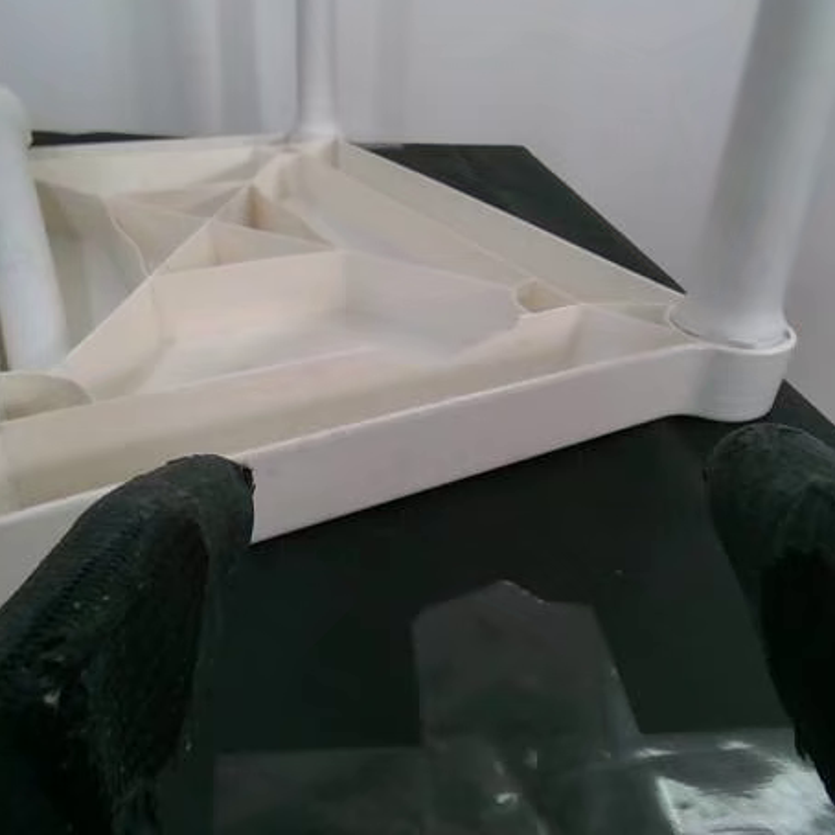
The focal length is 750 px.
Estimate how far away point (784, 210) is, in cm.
25.7
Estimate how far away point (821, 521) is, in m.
0.074
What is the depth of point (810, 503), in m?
0.077
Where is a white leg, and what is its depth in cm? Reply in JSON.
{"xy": [732, 306], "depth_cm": 27.7}
